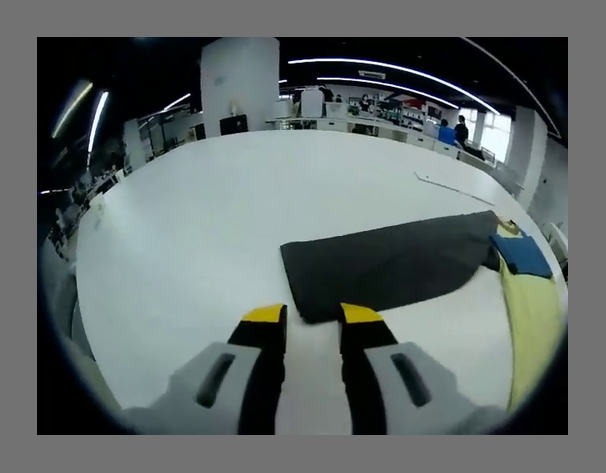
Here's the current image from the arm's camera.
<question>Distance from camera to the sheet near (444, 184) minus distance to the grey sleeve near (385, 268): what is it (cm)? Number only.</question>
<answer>18.9</answer>
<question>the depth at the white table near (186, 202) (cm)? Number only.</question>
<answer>27.9</answer>
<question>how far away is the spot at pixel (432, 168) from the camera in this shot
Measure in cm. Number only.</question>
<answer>45.6</answer>
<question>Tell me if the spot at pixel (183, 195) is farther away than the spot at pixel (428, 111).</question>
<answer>Nope.</answer>
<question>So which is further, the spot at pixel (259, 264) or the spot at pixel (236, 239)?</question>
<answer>spot at pixel (236, 239)</answer>
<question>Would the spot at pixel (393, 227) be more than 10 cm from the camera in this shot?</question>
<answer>Yep.</answer>
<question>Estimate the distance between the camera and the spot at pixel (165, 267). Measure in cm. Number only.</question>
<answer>15.8</answer>
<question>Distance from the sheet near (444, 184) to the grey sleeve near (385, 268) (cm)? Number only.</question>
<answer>36.9</answer>
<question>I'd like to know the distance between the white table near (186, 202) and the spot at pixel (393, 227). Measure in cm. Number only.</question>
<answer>36.4</answer>
